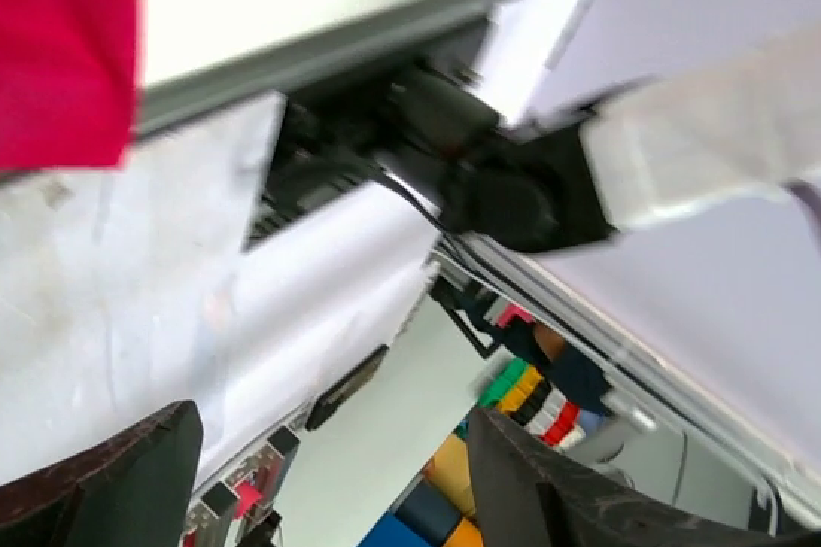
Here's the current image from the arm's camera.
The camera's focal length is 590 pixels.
**Question for the scene: gripper goes 3.3 cm ahead in its facing direction — is the red cloth at x=9, y=75 still beyond it? Return a boolean.**
True

**Side of the red cloth at x=9, y=75 with respect to the end effector: left or right? Use a full sentence.**
The lateral correction needed for the red cloth at x=9, y=75 is to the left.

